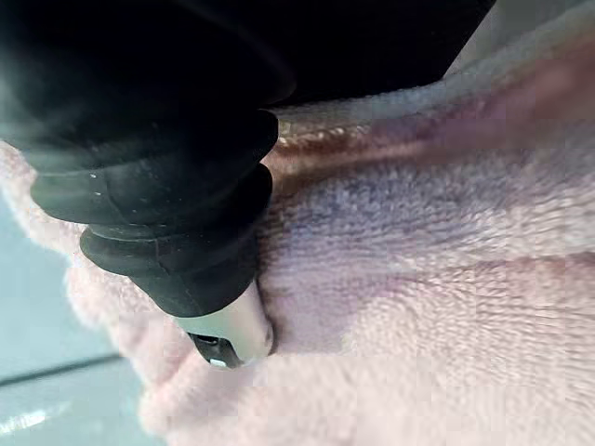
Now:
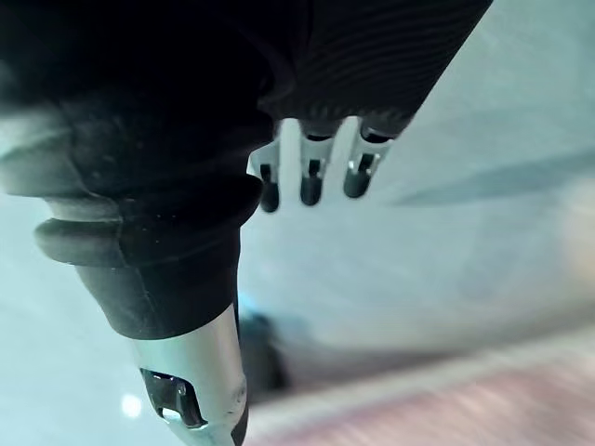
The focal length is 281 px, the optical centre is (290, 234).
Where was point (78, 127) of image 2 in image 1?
on the gripper
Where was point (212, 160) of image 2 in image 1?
on the gripper
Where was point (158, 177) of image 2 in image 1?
on the gripper
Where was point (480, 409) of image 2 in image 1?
out of view
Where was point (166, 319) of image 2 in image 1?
on the gripper
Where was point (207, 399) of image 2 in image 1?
on the gripper
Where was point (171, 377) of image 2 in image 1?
on the gripper
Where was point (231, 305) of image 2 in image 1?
on the gripper
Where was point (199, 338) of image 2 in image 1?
on the gripper
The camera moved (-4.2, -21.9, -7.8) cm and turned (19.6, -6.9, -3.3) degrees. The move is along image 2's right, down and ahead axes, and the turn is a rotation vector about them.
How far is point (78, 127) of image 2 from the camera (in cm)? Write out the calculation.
Same point in image 1: it moves with the camera, so can't triangulate
Estimated depth ~ 4.2 cm
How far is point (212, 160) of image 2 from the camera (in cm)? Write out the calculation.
Same point in image 1: it moves with the camera, so can't triangulate
Estimated depth ~ 5.3 cm
